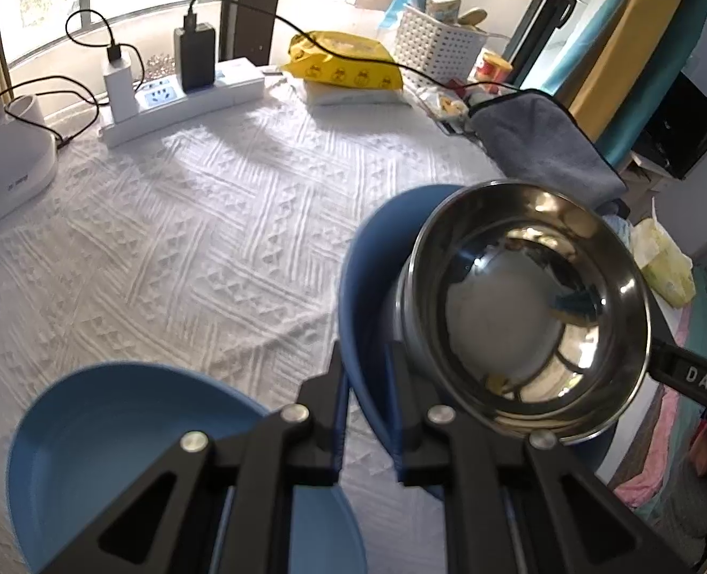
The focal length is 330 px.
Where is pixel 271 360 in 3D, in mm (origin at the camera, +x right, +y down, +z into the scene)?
(-50, 45, 193)

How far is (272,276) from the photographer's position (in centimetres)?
22.1

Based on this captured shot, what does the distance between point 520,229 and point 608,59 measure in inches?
37.90

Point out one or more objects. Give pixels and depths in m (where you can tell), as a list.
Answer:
- dark blue plate (368,272)
- bowl (518,310): 0.146 m
- yellow packet (341,63): 0.293 m

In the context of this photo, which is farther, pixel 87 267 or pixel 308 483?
pixel 87 267

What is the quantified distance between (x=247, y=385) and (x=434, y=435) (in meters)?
0.137

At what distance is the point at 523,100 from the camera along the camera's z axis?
1.128 feet

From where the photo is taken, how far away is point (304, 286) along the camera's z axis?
22.2 cm

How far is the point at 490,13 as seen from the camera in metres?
1.439

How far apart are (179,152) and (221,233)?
10.9 cm

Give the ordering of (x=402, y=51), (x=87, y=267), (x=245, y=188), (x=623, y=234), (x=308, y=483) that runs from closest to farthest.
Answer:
(x=308, y=483)
(x=87, y=267)
(x=245, y=188)
(x=623, y=234)
(x=402, y=51)

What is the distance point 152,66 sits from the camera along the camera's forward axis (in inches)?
42.42

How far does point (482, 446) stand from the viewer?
6.6 centimetres

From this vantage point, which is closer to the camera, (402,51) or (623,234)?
(623,234)

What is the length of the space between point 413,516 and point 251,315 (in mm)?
163

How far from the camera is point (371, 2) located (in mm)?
1479

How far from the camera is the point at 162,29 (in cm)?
106.0

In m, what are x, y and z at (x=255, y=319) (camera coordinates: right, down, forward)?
(-0.063, 0.021, 0.203)
